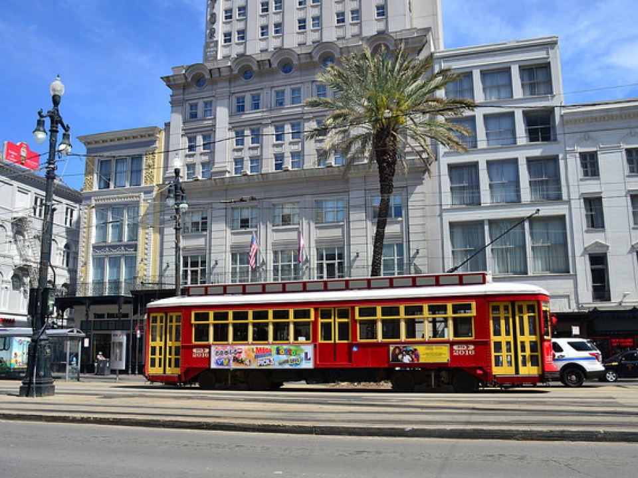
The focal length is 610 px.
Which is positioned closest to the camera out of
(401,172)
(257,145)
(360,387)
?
(360,387)

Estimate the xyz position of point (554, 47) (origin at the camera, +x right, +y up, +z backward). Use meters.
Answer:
(14.70, 11.96, -37.78)

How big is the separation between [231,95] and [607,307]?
1144 inches

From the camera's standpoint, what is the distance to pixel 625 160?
35438mm

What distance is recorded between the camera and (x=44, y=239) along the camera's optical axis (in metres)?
17.4

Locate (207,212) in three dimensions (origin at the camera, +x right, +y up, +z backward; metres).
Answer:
(-7.96, 1.92, -43.31)

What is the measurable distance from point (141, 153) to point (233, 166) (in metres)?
7.48

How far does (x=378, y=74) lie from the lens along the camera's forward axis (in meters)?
28.3

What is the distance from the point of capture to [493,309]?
1814 cm

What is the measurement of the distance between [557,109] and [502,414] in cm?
3027

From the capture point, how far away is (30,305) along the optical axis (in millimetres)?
17219

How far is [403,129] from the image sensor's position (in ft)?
97.6

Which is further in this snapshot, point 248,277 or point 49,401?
point 248,277

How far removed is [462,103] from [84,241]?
31.5 m

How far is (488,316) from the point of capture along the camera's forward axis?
59.2 feet

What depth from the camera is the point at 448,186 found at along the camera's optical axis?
38.5 metres

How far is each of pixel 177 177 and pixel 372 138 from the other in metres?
9.47

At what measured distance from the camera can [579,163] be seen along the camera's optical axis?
3628 cm

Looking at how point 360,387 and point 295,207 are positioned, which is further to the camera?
point 295,207

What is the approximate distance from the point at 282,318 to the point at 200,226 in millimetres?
24698

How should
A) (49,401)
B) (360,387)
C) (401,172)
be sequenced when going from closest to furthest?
1. (49,401)
2. (360,387)
3. (401,172)

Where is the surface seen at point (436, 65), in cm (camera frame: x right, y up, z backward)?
(775, 1149, -4003)

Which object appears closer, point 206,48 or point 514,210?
point 514,210
